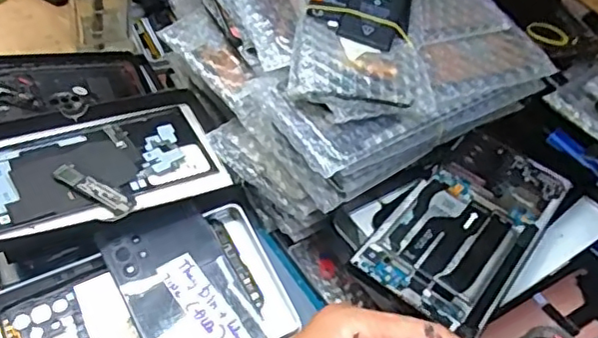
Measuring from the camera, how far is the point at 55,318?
1.194 ft

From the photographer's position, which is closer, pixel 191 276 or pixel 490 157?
pixel 191 276

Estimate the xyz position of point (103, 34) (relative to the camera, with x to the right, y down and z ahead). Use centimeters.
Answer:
(-17.9, -12.3, 53.8)

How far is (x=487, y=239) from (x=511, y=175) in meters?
0.07

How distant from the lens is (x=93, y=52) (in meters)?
0.53

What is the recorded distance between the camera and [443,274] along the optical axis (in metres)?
0.35

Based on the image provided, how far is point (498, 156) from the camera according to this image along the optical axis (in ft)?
1.42

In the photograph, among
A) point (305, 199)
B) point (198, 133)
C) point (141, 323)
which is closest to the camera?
point (141, 323)

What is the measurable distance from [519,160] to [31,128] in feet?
1.12

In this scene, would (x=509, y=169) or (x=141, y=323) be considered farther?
(x=509, y=169)

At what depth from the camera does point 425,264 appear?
14.03 inches

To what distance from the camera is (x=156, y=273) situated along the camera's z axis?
37.2 cm

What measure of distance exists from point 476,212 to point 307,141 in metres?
0.12

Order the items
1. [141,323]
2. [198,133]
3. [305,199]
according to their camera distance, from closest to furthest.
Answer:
[141,323], [305,199], [198,133]

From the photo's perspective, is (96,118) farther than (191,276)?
Yes

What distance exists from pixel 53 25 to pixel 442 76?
1.277 ft

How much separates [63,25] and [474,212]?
1.395ft

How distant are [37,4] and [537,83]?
475 millimetres

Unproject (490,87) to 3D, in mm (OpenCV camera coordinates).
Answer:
(119, -51, 409)

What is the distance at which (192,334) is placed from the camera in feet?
1.16

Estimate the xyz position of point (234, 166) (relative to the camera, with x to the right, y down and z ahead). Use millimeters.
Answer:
(-45, -2, 412)

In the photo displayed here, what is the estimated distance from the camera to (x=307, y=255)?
44.3cm

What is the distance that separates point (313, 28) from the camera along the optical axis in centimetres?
38.2
